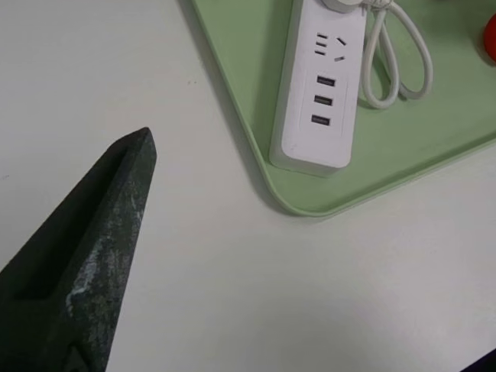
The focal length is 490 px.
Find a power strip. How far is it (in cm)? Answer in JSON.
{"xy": [324, 44], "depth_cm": 33.5}
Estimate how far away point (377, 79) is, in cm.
37.8
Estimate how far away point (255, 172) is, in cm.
33.6
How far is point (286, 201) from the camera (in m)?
0.335
